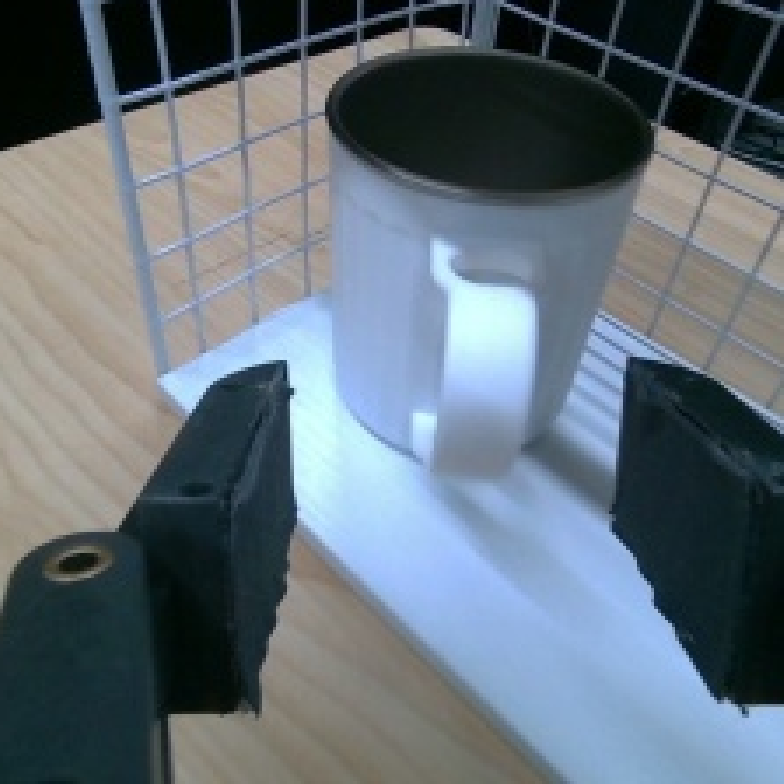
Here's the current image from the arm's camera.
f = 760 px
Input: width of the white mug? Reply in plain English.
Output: roughly 2.9 inches
